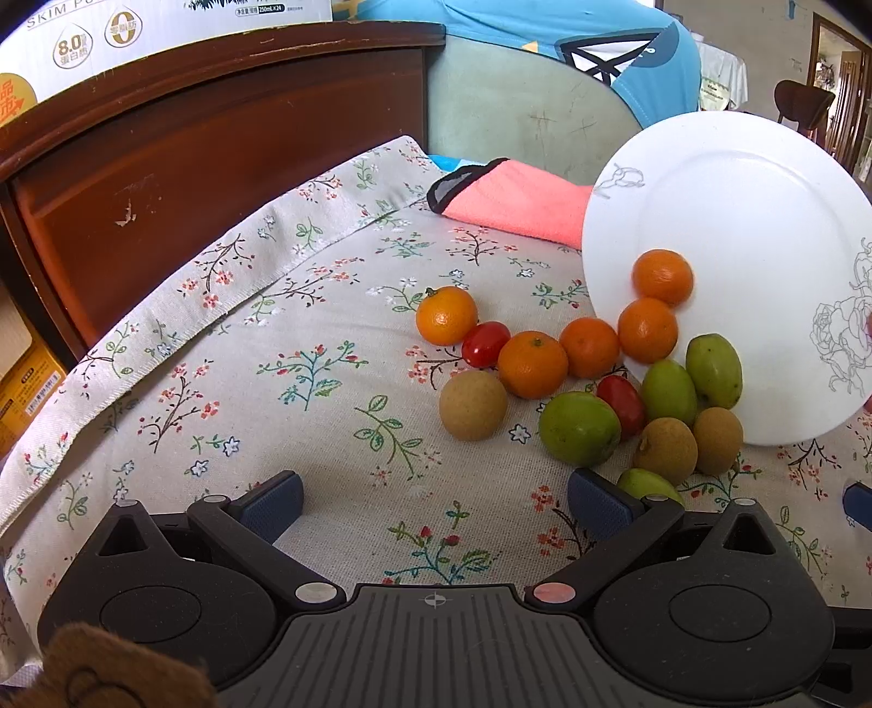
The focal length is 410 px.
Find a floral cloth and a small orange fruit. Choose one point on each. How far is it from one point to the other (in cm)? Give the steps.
Floral cloth: at (279, 352), depth ≈ 21.0 cm
Small orange fruit: at (446, 316), depth ≈ 19.6 cm
Difference across the image ≈ 9.2 cm
Depth difference = 21.0 - 19.6 = 1.4 cm
Total distance = √(difference across the image² + depth difference²) = √(9.2² + 1.4²) = 9.3 cm
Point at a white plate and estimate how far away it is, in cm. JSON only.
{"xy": [767, 219], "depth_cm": 15.0}
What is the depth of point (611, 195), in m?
0.201
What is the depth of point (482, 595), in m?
0.061
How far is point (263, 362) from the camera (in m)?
0.206
